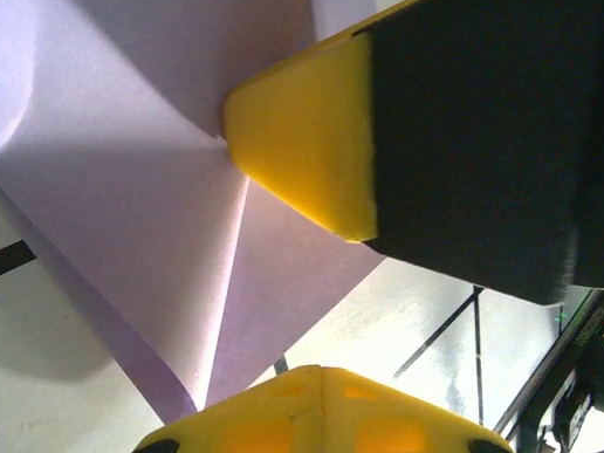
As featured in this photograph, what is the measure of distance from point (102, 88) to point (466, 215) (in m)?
0.065

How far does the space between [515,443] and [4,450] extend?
0.941 feet

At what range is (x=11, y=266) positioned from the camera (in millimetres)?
77

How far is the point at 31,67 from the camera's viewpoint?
73 mm

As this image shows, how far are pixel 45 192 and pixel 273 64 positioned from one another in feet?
0.178

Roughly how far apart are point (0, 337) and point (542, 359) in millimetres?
298

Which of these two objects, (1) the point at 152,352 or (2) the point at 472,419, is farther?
(2) the point at 472,419

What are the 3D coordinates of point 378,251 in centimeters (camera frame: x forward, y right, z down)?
(7.9, 1.3, 0.4)

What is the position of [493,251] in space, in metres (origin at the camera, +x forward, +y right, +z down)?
(0.072, 0.030, 0.004)

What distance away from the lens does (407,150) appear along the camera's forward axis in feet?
0.225

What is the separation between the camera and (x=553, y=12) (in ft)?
0.197

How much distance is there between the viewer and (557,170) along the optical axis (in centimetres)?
6.5

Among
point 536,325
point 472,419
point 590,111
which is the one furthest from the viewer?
point 536,325

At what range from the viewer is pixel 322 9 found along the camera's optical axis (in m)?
0.109

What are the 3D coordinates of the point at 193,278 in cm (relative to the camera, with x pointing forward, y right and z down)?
(10.2, -2.4, 1.1)

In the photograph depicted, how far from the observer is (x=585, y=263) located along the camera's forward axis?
7.6 cm

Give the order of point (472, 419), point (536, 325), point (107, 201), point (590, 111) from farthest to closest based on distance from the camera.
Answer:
point (536, 325) → point (472, 419) → point (107, 201) → point (590, 111)

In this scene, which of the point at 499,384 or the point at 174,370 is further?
the point at 499,384

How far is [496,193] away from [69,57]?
7.2cm

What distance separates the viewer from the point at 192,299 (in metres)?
0.103

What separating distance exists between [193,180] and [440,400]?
15.6 centimetres

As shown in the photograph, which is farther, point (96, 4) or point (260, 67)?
point (260, 67)

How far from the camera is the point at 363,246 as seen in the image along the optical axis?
0.459ft
